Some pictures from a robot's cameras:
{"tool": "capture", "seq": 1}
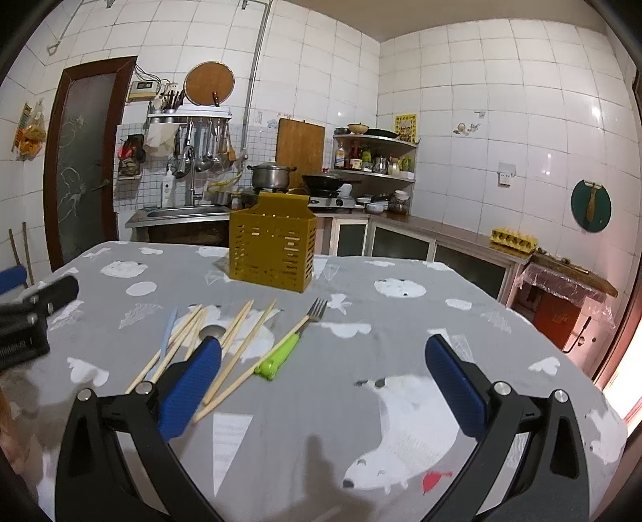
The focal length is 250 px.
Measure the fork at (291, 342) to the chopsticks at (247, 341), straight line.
2.2 inches
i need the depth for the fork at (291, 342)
11.3 inches, roughly.
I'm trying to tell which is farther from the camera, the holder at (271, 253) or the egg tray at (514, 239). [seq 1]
My answer is the egg tray.
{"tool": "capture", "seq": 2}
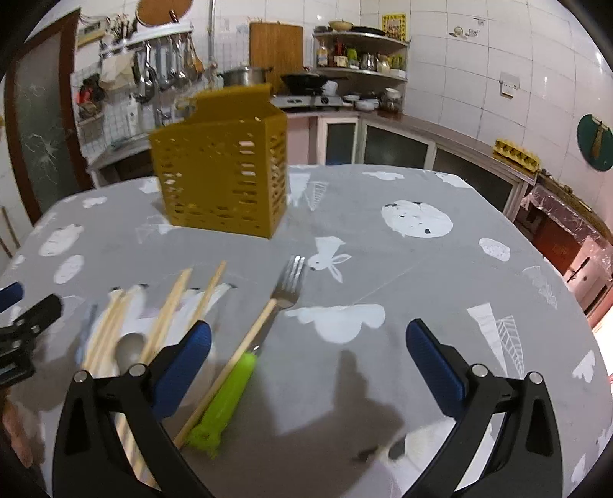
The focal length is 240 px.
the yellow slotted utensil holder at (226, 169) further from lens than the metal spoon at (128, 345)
yes
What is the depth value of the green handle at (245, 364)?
Roughly 5.7 inches.
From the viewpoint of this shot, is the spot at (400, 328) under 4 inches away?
no
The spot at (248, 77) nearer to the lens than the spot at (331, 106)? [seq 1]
yes
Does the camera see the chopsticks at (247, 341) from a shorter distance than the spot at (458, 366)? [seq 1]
no
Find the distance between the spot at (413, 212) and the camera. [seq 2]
It's roughly 12.3 inches from the lens.
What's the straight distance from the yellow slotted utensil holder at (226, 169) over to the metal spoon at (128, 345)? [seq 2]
It's about 7.5 inches.
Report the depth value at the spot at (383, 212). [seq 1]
76.3 inches from the camera.
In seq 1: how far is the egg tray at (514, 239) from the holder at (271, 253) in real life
My estimate is 56.4 inches.
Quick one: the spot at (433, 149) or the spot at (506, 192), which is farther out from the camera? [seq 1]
Looks like the spot at (433, 149).
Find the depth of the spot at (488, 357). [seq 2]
The camera is 5.6 inches from the spot at (488, 357).
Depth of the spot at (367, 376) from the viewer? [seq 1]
Depth: 9.8 inches.
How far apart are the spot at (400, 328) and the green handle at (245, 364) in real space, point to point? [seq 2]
4.8 inches
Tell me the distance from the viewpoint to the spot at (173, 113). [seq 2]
Maybe 42.9 inches.
